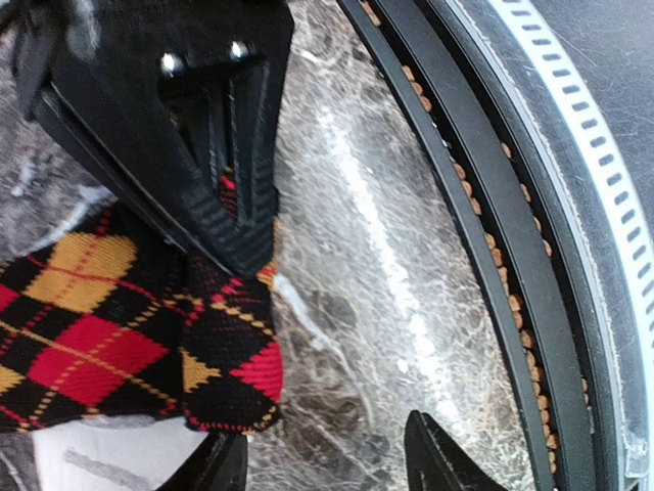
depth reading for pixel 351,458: 11.7 centimeters
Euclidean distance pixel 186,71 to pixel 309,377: 10.5 centimeters
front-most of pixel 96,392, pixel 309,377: Pixel 96,392
